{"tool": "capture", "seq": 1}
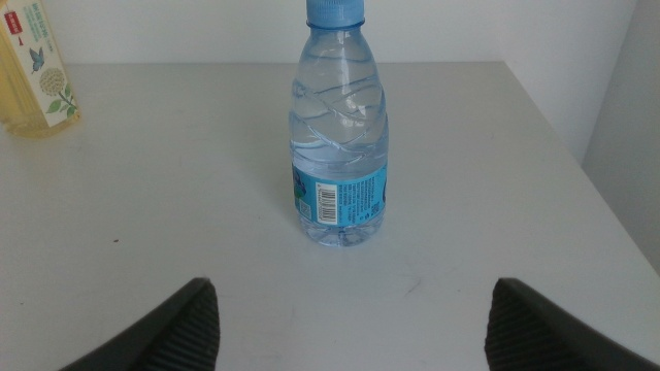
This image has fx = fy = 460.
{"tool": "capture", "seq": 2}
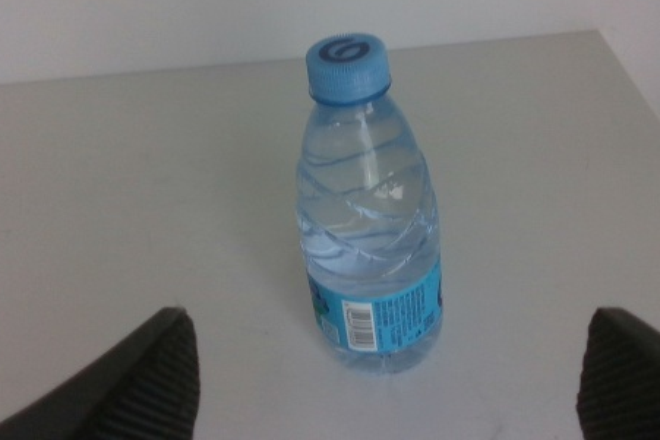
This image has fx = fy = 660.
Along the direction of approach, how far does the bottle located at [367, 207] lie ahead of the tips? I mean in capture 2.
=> About 14.4 cm
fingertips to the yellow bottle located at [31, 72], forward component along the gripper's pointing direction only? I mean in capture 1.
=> About 33.9 cm
